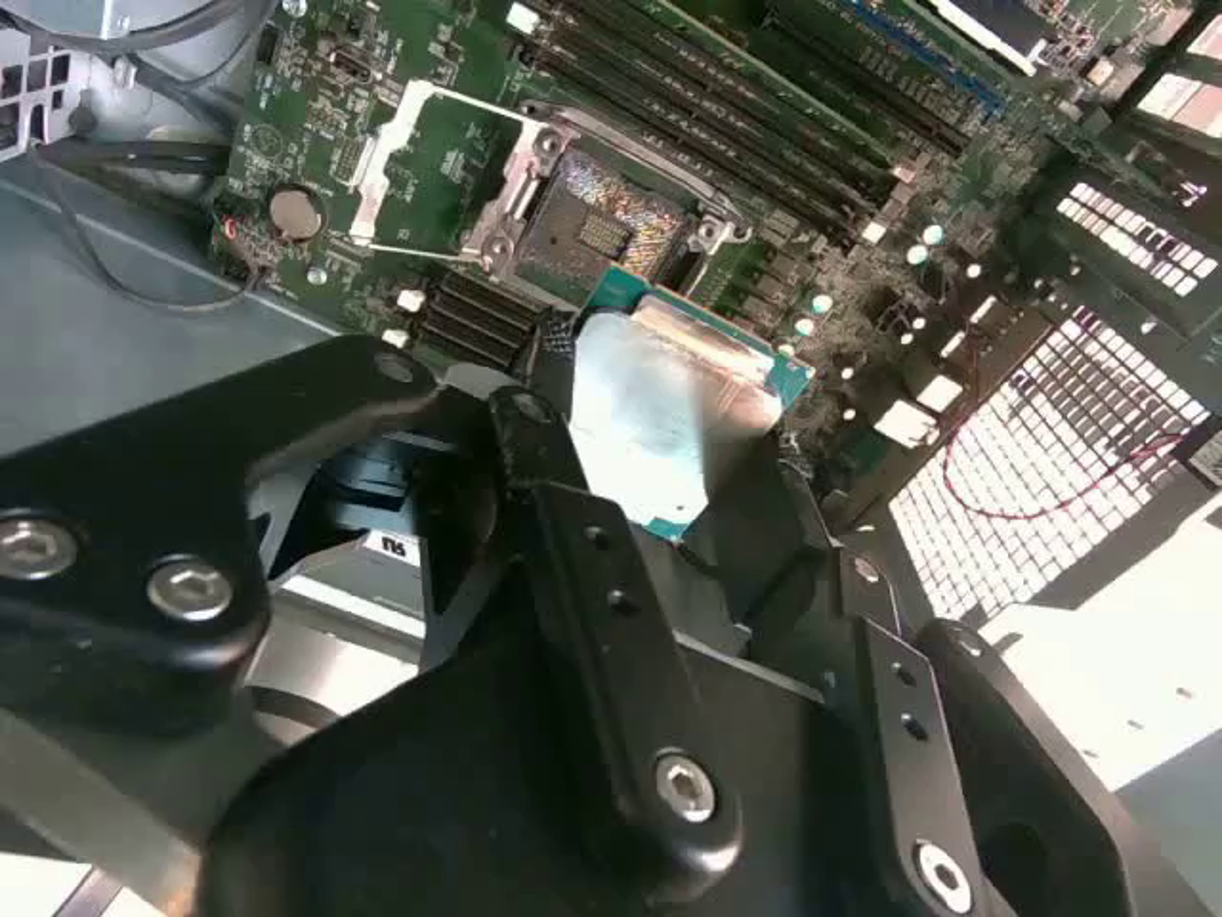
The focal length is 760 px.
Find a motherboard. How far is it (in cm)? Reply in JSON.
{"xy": [808, 167], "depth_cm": 28.8}
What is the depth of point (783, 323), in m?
0.33
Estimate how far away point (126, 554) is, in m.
0.06
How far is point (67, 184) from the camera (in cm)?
30.4
